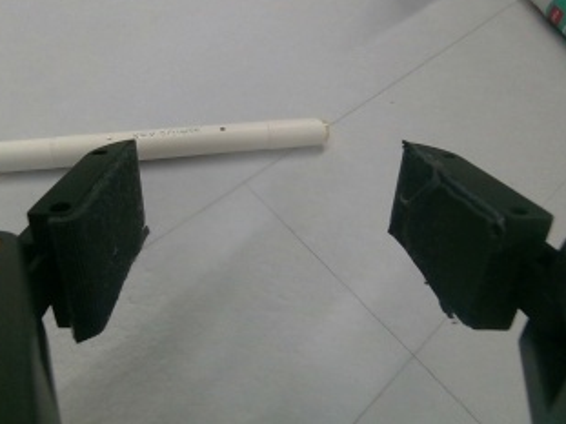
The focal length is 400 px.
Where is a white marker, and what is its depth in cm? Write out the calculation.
Location: (153, 144)
Endpoints: (152, 130), (155, 159)
Apparent size = √((155 - 152)² + (159 - 130)²) = 29 px
Actual size ≈ 1.2 cm
Distance from the camera = focal length · actual size / apparent size = 400 · 1.2 / 29 = 16.6 cm
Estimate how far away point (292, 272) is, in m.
0.15
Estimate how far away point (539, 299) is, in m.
0.07
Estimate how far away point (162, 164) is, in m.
0.17
